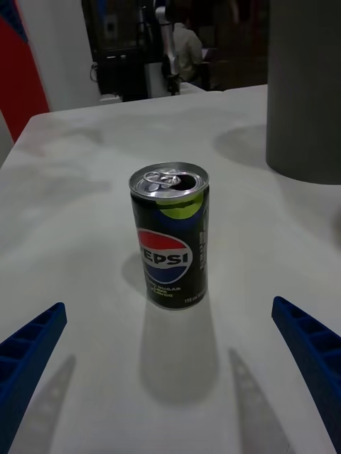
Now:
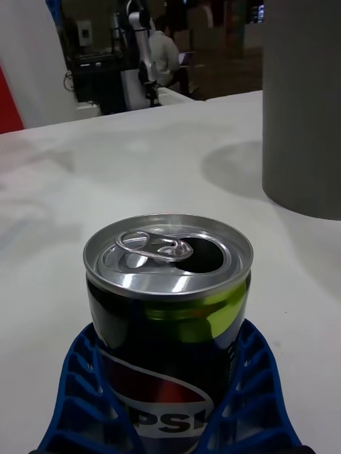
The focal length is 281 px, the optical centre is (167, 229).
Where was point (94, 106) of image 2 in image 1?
[117, 97]
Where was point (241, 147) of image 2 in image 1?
[250, 130]
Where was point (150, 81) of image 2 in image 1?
[173, 74]
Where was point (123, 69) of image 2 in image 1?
[147, 62]
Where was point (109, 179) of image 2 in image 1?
[132, 150]
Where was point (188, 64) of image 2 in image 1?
[211, 60]
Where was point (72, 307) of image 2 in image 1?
[103, 232]
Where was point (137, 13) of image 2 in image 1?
[163, 8]
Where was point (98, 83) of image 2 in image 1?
[122, 75]
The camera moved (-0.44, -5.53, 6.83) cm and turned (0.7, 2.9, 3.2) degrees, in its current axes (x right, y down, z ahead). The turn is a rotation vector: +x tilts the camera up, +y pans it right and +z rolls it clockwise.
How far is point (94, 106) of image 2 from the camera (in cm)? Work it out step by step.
Same point in image 1: (117, 97)
Lens distortion: small
Corrected for the turn = (117, 97) rotated by (-0.7, -2.9, -3.2) degrees = (95, 103)
Parallax in y = 103 − 106 = -3 px, too small to triangulate
Estimated depth ≈ 228.7 cm
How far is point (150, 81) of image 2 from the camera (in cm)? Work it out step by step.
Same point in image 1: (173, 74)
Lens distortion: small
Corrected for the turn = (173, 74) rotated by (-0.7, -2.9, -3.2) degrees = (150, 79)
Parallax in y = 79 − 81 = -2 px, too small to triangulate
Estimated depth ≈ 206.6 cm
